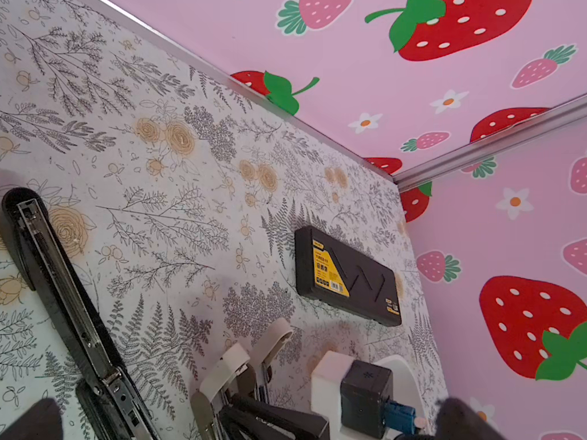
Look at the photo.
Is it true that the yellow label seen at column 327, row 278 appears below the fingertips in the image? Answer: No
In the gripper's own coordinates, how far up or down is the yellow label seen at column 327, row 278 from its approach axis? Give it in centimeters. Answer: Down: 23.4 centimeters
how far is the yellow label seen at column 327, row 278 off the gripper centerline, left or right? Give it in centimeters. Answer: Right: 10.6 centimeters
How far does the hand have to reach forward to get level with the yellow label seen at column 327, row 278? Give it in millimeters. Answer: 355 millimeters
